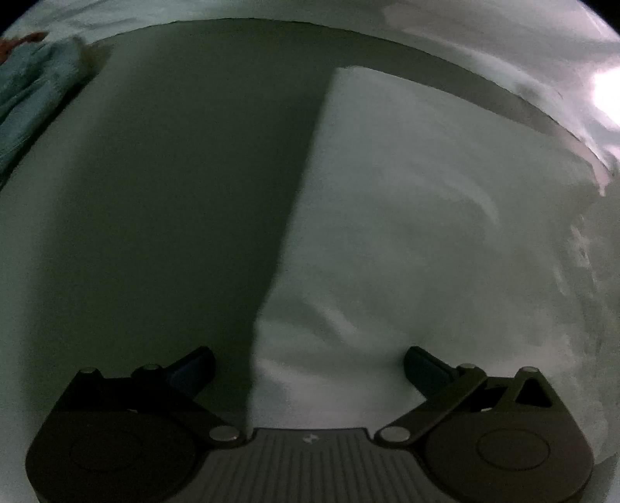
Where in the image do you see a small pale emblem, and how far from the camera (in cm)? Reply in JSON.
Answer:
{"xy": [310, 439], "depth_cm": 5.9}

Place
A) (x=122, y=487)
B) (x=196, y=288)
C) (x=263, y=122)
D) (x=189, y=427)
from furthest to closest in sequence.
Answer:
(x=263, y=122) > (x=196, y=288) > (x=189, y=427) > (x=122, y=487)

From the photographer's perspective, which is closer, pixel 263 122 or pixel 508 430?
pixel 508 430

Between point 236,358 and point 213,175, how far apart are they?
0.449 ft

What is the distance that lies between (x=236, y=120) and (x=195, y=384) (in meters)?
0.219

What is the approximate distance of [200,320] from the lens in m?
0.164

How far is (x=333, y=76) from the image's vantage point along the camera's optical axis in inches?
10.36

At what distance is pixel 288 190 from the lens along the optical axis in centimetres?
20.0

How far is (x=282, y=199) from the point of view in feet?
0.647

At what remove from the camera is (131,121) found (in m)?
0.215

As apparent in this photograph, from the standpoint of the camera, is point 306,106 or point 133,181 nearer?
point 133,181

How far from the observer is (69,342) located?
0.146 metres

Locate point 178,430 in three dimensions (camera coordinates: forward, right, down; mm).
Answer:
(57, -33, 37)

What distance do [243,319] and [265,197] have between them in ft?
0.290

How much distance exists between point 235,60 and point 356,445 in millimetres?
381

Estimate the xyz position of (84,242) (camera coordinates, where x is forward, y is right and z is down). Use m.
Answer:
(0.170, -0.178, -0.030)

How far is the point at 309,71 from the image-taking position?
0.262 metres

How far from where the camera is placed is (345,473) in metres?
0.048
